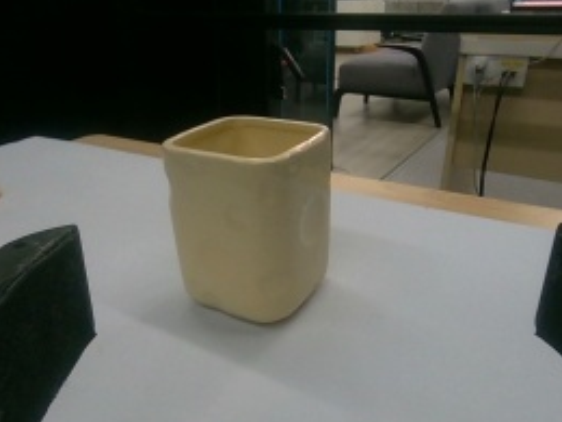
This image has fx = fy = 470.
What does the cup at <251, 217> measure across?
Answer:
9.9 centimetres.
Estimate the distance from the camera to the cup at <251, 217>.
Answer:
25.7 centimetres.
